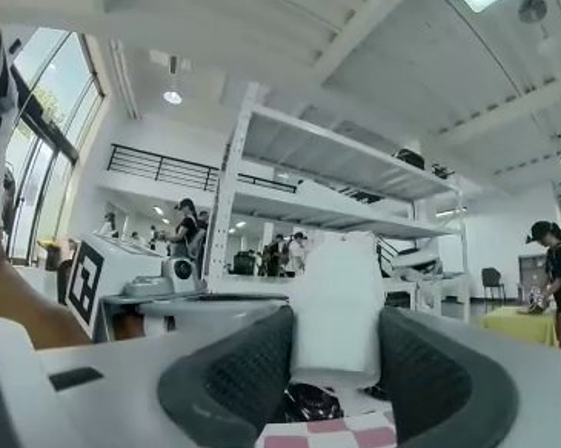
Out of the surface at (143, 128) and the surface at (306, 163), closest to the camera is the surface at (306, 163).
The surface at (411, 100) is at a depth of 2.1 m.
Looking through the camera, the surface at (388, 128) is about 2.3 m away.
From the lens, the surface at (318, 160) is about 1.6 m away.
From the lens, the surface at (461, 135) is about 2.2 m away.
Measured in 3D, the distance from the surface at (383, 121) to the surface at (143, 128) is 7.2 m.
